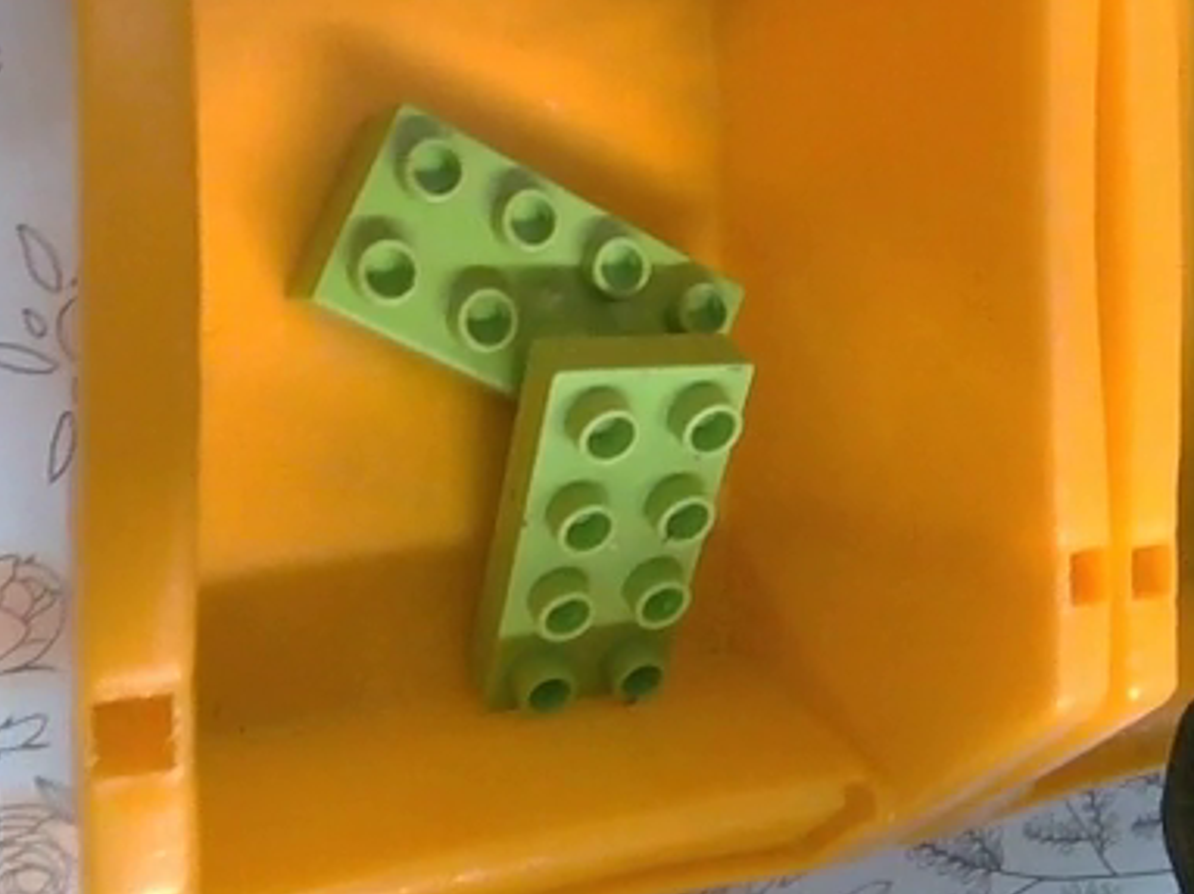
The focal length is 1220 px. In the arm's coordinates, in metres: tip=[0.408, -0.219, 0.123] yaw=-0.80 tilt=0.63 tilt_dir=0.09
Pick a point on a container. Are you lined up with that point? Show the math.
Container: pixel (135, 347)
Going straight down, the gripper lands at: (291, 553)
Offset right in the image ≈ -0.030 m
Offset up in the image ≈ 0.032 m
Image right, in the arm's axes = (cos(yaw), sin(yaw)) = (cos(-0.80), sin(-0.80)) = (0.697, -0.717)
Image up, in the arm's axes = (-sin(yaw), cos(yaw)) = (0.717, 0.697)
Move = offset right × image right + offset up × image up = -0.030 × (0.697, -0.717) + 0.032 × (0.717, 0.697) = (0.002, 0.044) m
Goal = tip + move = (0.408, -0.219) + (0.002, 0.044) = (0.410, -0.175) m
Distance to move = √(0.002² + 0.044²) = 0.044 m
Lined up (within 0.02 m)? 0.044 ≥ 0.02, so no
